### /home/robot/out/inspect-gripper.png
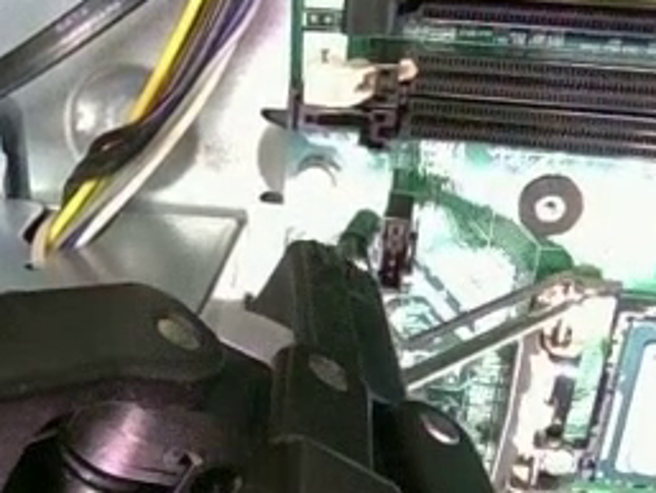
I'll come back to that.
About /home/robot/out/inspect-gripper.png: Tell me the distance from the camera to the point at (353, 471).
9.9cm
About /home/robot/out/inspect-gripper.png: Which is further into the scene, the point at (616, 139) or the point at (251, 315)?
the point at (616, 139)
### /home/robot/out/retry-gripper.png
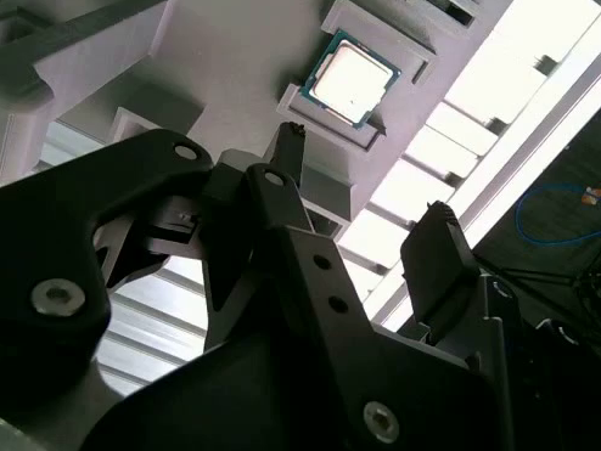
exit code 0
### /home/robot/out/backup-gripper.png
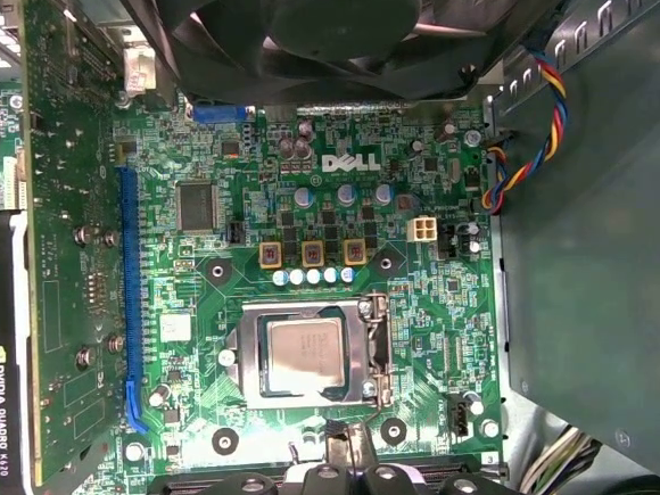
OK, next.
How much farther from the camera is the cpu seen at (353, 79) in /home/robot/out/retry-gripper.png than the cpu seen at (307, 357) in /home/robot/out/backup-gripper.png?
4.1cm
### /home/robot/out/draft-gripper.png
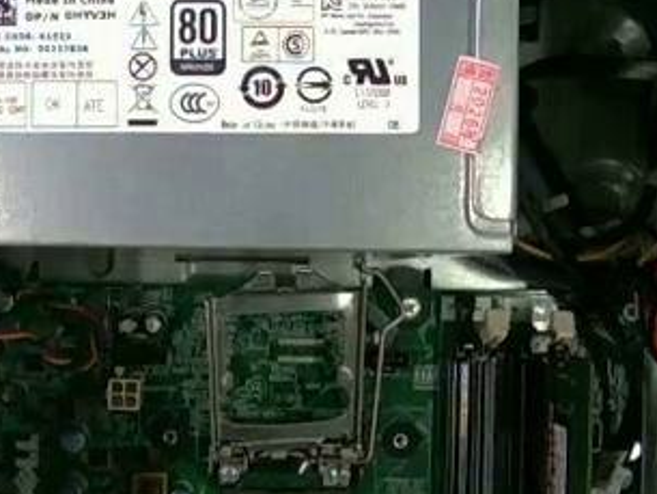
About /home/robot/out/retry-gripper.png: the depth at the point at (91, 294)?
6.9cm
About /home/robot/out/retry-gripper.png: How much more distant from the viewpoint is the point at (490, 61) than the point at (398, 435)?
18.2cm
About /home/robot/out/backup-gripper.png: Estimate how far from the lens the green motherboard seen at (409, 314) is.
20.5cm
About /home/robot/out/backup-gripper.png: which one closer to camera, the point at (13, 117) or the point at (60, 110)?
the point at (60, 110)
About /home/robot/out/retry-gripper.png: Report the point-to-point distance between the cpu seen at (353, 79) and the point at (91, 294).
19.4cm
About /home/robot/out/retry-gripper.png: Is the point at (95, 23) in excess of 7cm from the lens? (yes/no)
yes
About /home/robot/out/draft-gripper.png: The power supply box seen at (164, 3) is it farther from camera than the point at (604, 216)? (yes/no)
no
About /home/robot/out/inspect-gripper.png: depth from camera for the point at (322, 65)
17.2cm
